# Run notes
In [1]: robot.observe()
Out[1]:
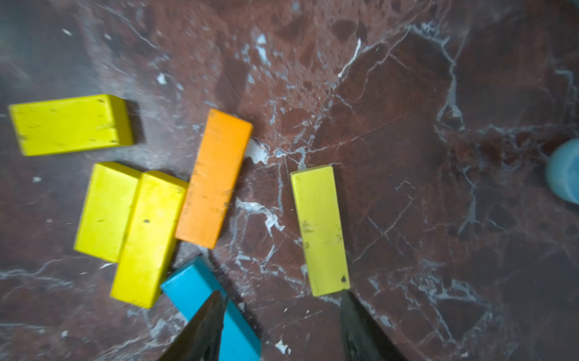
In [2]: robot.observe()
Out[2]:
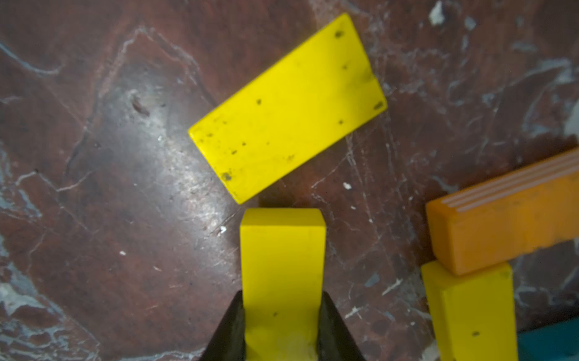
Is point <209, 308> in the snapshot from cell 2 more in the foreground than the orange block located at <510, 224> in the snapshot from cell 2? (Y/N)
N
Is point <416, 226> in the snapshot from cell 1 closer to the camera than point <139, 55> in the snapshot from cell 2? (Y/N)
N
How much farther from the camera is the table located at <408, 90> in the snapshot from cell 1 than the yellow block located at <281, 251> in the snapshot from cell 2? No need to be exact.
8 centimeters
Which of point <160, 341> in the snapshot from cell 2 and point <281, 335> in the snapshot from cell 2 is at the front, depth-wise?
Point <281, 335> in the snapshot from cell 2
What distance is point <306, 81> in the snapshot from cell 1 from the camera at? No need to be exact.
Roughly 15 centimeters
